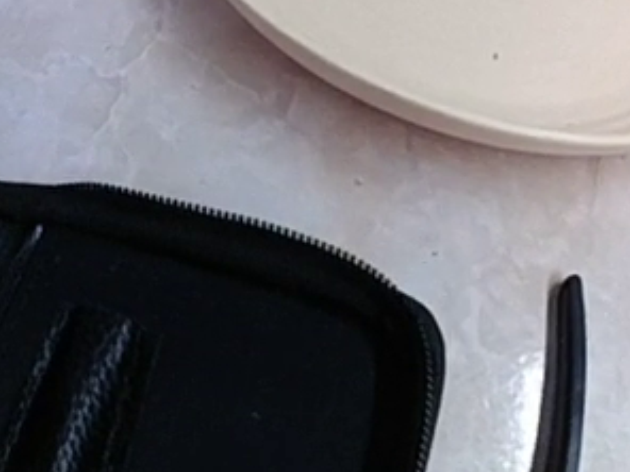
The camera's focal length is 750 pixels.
<question>Is the spot at (365, 371) at less than 0.2 m from the camera?</question>
<answer>Yes.</answer>
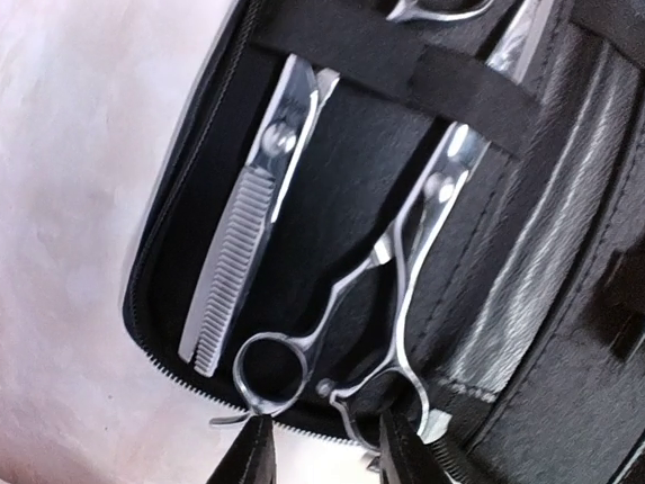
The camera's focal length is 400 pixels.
<question>Is the spot at (445, 93) at less than 0.05 m from the camera?</question>
<answer>No.</answer>
